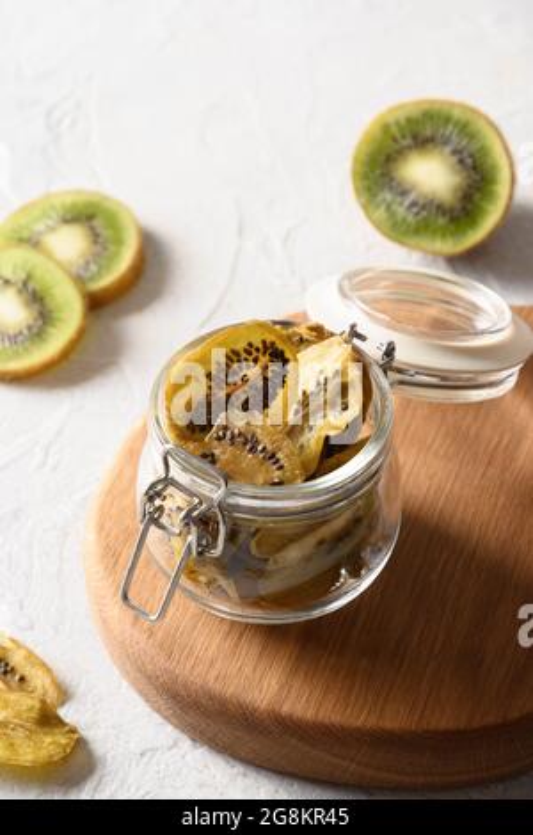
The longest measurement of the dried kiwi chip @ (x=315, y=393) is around 0.042 m.
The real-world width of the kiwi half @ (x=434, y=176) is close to 0.061 m.
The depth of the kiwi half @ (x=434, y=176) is 0.780 m.
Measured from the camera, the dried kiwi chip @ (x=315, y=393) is 0.566 m away.
